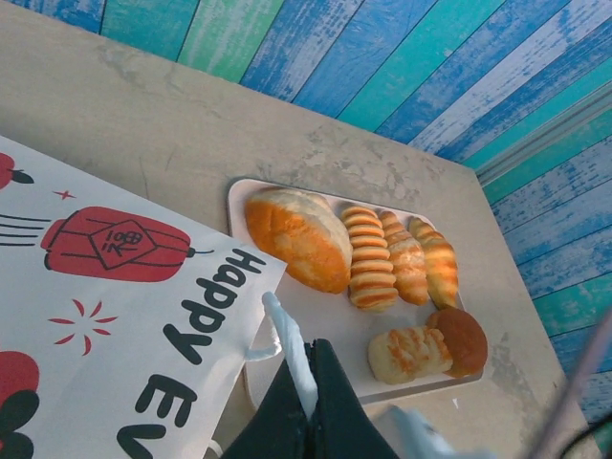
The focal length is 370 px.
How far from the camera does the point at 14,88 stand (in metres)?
0.356

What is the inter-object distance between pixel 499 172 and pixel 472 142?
0.431 ft

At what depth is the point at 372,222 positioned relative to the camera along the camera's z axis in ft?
1.665

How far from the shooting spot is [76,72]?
15.85 inches

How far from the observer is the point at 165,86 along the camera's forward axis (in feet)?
1.527

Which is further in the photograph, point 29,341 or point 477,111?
point 477,111

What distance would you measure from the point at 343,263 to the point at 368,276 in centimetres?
4.9

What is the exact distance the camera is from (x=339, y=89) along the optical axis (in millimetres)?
617

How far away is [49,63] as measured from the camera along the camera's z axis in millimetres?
389

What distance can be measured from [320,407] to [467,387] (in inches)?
21.19

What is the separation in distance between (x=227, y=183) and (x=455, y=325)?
0.350m

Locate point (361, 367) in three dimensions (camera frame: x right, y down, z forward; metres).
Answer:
(0.062, 0.158, 0.428)

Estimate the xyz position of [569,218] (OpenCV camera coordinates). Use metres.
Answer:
(0.541, -0.024, 0.763)

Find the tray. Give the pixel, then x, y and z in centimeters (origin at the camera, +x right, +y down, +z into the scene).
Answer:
[320, 320], at (1.5, 10.4, 42.6)

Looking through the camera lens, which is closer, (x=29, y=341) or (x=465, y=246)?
(x=29, y=341)

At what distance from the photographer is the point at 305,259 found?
1.336ft

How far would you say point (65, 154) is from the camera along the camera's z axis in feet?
1.159

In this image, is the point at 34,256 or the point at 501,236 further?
the point at 501,236
